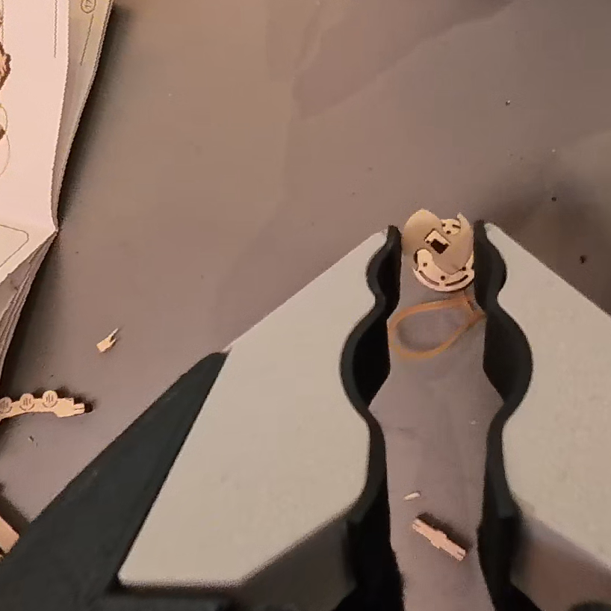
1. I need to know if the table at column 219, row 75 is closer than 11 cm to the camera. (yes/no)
No.
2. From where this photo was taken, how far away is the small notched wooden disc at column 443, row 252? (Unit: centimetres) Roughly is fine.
15
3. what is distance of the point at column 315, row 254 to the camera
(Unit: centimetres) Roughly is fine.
20
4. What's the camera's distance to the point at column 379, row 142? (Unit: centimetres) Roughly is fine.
20
